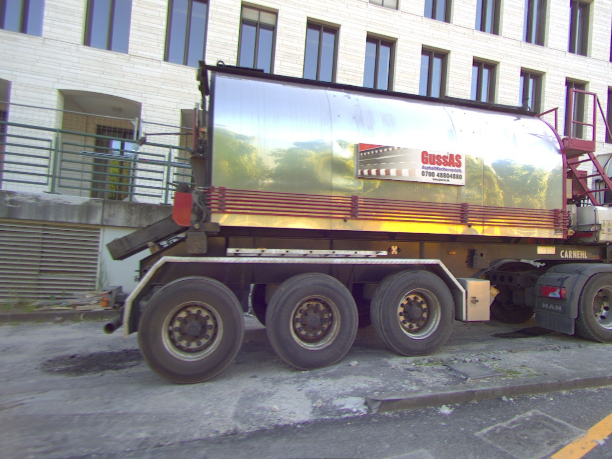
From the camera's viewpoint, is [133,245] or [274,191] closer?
[274,191]

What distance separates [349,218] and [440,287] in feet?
4.71

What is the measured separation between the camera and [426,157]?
4744 millimetres

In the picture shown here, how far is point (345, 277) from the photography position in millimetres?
4694

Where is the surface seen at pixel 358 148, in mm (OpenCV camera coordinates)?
(640, -935, 4486)

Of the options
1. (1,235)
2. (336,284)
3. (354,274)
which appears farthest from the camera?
(1,235)

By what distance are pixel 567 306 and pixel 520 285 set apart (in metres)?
0.98

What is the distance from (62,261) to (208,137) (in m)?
4.99

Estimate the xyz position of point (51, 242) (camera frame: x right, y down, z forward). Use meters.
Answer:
(-4.78, 0.23, 7.40)

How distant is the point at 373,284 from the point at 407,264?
1.84ft

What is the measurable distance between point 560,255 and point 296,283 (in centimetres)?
447

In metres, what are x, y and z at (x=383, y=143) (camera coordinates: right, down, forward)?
(0.96, -1.02, 4.60)

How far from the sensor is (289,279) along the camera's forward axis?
13.5ft

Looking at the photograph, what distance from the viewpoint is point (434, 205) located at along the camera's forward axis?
4.73 metres

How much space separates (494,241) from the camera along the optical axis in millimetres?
5478

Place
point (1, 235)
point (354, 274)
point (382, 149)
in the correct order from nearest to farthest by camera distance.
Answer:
point (382, 149) < point (354, 274) < point (1, 235)

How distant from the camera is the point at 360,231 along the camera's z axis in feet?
16.8

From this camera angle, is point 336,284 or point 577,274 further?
point 577,274

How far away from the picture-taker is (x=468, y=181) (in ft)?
16.5

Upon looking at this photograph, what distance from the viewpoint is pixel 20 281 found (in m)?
7.26

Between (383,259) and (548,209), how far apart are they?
277cm

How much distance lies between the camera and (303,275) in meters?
4.20

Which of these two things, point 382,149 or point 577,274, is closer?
point 382,149
